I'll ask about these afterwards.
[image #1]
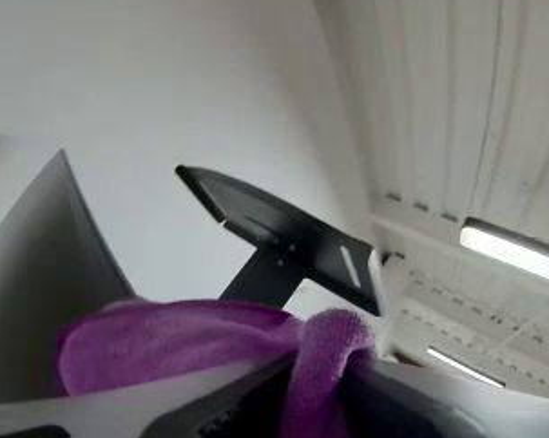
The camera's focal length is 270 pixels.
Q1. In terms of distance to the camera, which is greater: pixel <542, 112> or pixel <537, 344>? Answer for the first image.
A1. Pixel <537, 344>

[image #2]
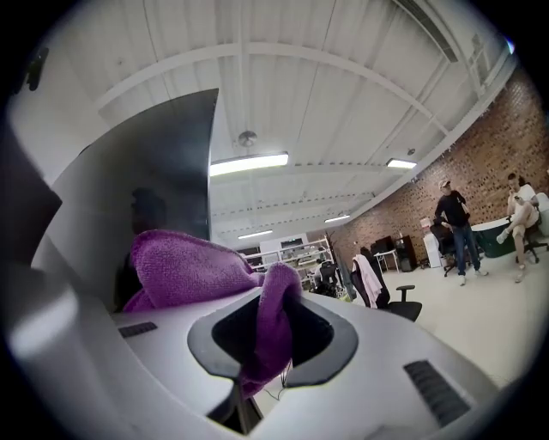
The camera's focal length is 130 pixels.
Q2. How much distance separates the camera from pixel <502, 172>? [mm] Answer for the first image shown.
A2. 1130 millimeters

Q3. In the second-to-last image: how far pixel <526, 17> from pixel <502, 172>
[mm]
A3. 808 millimeters

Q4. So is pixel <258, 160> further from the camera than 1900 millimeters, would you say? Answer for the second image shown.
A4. No

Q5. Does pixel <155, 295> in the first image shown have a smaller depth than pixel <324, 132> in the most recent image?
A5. Yes

